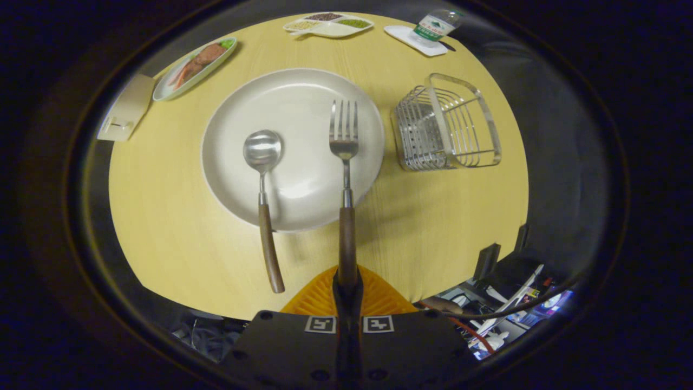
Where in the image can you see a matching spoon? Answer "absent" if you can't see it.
(262,162)
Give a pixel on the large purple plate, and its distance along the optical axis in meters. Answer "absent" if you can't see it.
absent
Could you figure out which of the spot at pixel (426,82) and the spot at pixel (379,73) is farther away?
The spot at pixel (379,73)
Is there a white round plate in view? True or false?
True
